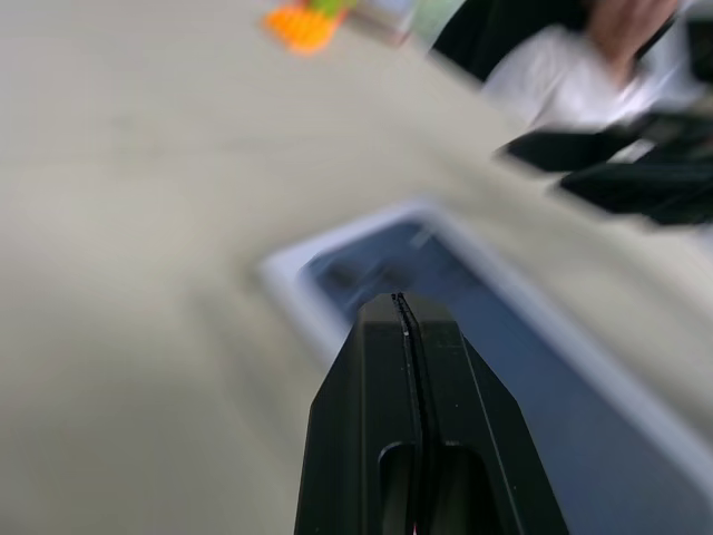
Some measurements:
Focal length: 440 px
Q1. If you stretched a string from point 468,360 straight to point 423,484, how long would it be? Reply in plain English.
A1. Straight line: 0.020 m.

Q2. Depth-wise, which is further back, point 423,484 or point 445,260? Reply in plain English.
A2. Point 445,260, I'd say.

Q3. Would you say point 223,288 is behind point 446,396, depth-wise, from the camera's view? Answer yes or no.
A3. Yes.

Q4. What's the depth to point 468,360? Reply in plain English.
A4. Roughly 0.069 m from the viewpoint.

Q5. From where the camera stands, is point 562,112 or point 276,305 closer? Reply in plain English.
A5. Should be point 276,305.

